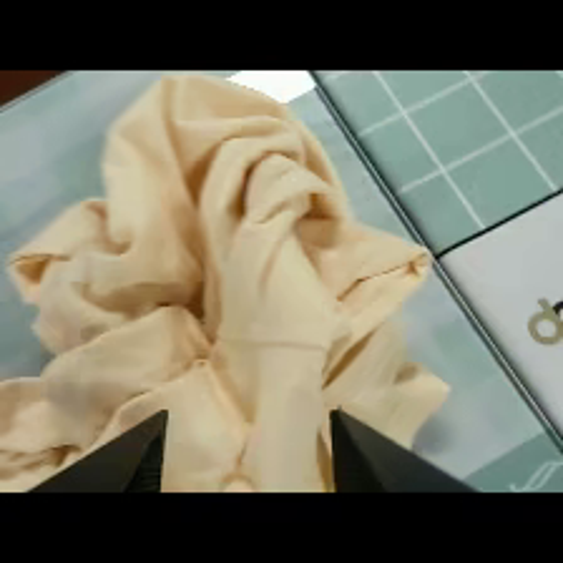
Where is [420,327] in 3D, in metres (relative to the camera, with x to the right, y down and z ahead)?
(0.111, 0.010, 0.361)

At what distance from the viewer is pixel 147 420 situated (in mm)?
180

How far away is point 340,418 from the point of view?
0.186 metres

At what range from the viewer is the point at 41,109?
446mm

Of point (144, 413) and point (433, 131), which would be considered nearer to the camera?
point (144, 413)

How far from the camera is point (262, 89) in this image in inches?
16.88

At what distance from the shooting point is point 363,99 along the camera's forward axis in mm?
417

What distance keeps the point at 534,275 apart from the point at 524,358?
55mm

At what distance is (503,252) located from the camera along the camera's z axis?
37.0 centimetres

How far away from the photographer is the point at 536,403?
1.124 ft

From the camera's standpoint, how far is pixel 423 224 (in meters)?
0.382

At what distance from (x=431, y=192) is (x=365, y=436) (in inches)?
10.41

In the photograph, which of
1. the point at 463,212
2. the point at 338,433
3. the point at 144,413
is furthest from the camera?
the point at 463,212

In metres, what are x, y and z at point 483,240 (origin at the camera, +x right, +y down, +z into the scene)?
(0.155, -0.047, 0.374)

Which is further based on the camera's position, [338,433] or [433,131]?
[433,131]

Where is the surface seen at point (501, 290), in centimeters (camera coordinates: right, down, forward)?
(16.1, -1.4, 36.2)

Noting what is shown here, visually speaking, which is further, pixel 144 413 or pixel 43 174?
pixel 43 174

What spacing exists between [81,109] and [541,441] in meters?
0.390

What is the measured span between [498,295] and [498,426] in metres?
0.081

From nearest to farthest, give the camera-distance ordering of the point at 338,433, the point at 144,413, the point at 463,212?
the point at 338,433
the point at 144,413
the point at 463,212

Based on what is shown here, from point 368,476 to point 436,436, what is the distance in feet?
0.666

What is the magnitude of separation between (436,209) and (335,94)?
116mm

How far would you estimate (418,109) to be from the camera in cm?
40.9
